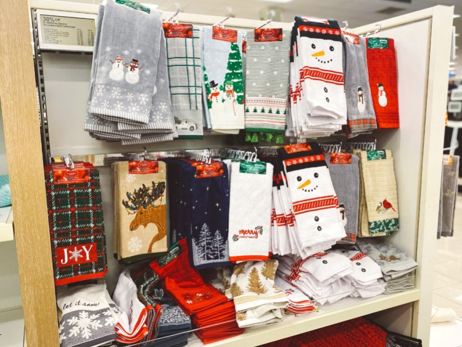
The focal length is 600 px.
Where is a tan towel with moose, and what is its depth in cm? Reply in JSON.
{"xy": [139, 210], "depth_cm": 180.4}
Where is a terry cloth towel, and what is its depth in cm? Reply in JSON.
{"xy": [76, 228], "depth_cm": 170.8}
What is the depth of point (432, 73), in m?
2.010
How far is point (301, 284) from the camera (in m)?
2.039
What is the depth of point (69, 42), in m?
1.799
